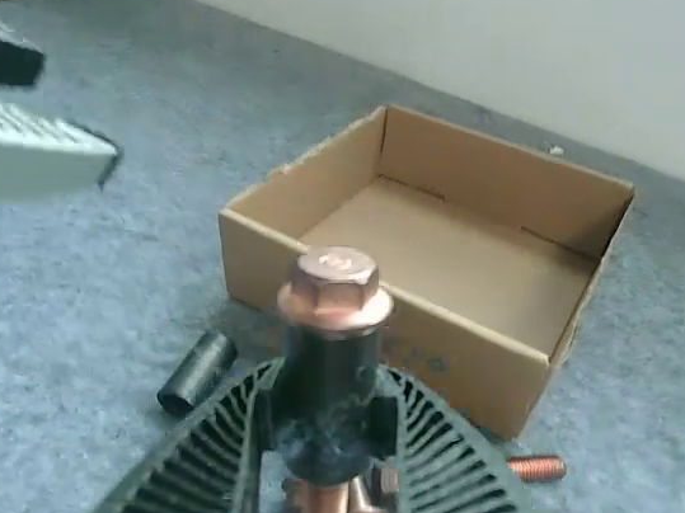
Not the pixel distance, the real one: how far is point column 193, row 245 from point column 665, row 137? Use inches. 13.3
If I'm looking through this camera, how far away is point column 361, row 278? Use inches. 3.9
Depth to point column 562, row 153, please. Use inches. 16.7
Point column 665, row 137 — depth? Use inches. 16.1
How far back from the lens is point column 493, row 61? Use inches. 18.2
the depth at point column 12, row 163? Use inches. 4.7
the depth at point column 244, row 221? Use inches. 9.8
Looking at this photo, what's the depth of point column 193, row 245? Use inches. 12.6
